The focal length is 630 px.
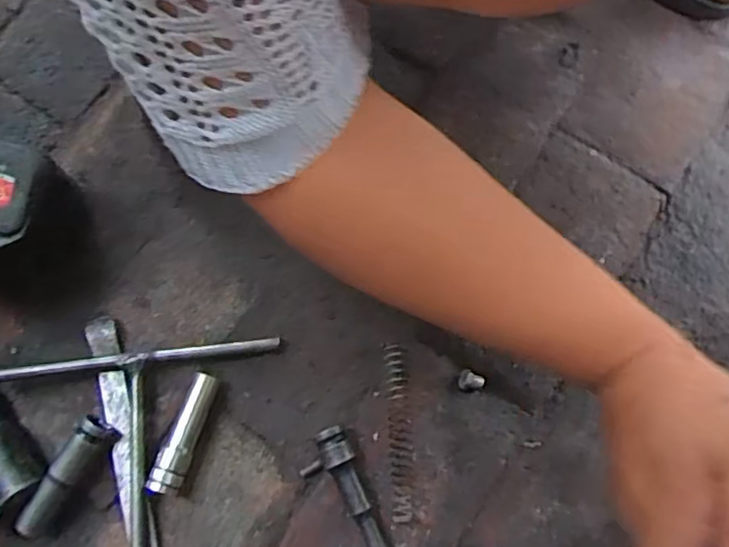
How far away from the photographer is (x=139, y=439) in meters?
0.42

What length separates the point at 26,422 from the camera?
433 millimetres

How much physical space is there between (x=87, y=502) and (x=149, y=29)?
1.081 feet

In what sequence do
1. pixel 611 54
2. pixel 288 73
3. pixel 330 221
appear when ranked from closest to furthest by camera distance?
1. pixel 288 73
2. pixel 330 221
3. pixel 611 54

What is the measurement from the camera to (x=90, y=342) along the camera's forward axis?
0.44m

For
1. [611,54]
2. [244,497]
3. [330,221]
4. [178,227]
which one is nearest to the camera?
[330,221]

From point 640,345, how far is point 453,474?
18.8 centimetres

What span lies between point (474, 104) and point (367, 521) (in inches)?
12.72

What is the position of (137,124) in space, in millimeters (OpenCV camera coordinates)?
(-177, -116, 490)

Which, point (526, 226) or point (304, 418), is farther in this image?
point (304, 418)

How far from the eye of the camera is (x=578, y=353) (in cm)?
29.9

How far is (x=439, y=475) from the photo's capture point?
42.7cm

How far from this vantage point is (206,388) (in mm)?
429

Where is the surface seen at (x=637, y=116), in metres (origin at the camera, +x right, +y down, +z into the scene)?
(0.217, -0.125, 0.510)

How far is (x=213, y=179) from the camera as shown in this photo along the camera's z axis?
0.886 ft

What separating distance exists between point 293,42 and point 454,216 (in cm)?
11.9

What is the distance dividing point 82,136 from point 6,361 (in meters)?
0.18

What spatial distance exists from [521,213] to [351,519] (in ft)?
0.77

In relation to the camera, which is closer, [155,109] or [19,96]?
[155,109]

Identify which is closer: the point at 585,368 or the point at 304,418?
the point at 585,368

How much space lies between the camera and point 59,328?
0.45 m

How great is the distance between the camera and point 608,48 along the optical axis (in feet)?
1.71

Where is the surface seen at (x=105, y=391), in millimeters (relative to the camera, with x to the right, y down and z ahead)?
(-178, 81, 430)
